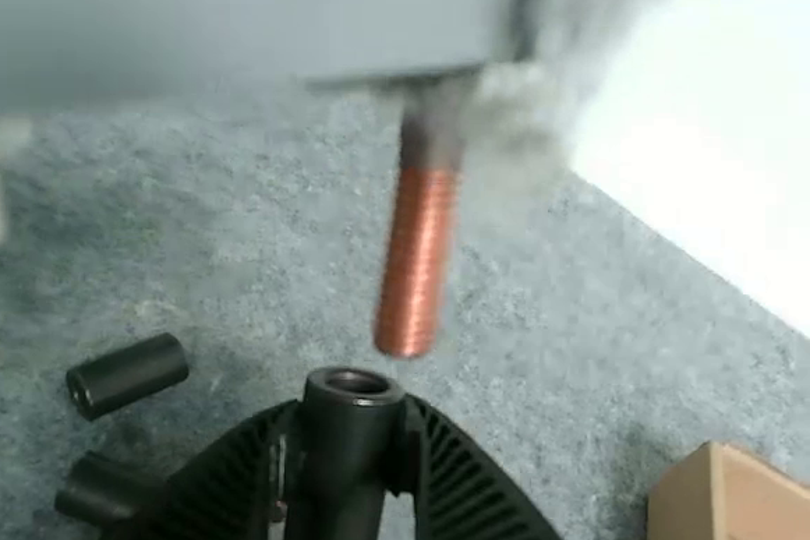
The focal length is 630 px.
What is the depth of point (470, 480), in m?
0.10
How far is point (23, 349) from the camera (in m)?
0.20
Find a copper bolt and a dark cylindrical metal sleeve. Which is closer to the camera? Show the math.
Copper bolt: pixel (430, 140), depth ≈ 7.9 cm
Dark cylindrical metal sleeve: pixel (110, 381), depth ≈ 18.9 cm
Comparison: 7.9 < 18.9
Closer: copper bolt
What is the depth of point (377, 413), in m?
0.12
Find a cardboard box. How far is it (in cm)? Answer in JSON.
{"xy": [752, 537], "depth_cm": 25.1}
